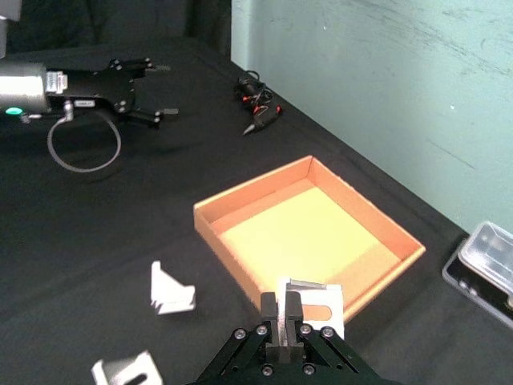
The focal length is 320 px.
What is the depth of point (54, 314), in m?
0.304
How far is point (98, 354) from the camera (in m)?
0.285
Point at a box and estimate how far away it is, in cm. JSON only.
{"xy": [294, 222], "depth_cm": 43.0}
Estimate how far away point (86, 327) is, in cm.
29.9
